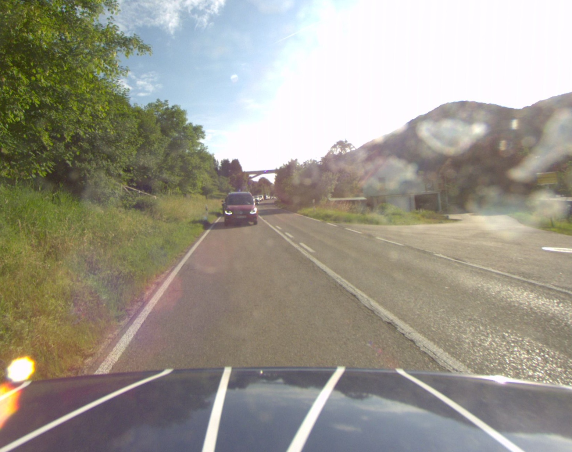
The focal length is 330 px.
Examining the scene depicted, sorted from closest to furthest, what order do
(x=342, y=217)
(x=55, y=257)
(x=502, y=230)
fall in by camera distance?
1. (x=55, y=257)
2. (x=502, y=230)
3. (x=342, y=217)

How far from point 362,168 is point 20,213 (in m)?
35.9

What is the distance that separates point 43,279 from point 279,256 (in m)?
5.52

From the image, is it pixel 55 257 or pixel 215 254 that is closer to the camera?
pixel 55 257

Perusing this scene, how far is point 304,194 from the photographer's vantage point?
32926mm

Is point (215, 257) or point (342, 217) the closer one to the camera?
point (215, 257)

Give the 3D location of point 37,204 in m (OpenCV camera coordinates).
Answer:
(-7.10, -0.59, 8.44)

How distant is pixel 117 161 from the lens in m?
16.2

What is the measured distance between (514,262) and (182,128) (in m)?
35.2

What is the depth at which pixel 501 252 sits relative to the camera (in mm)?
10309

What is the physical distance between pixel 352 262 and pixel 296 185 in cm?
3347

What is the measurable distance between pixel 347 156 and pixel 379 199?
9.69 meters

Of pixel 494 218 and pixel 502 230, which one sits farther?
pixel 494 218

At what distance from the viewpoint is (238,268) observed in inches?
304

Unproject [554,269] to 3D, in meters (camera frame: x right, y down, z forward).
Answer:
(5.37, 0.84, 8.07)

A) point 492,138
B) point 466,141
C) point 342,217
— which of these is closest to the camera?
point 342,217

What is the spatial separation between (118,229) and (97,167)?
4.05m

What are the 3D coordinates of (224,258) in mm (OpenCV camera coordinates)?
(-1698, 868, 8813)

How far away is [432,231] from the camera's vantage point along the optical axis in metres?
16.2

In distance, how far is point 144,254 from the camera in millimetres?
8846

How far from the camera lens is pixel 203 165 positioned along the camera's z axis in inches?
1539

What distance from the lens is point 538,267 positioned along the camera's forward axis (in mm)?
8256

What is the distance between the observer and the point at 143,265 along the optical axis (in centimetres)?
714
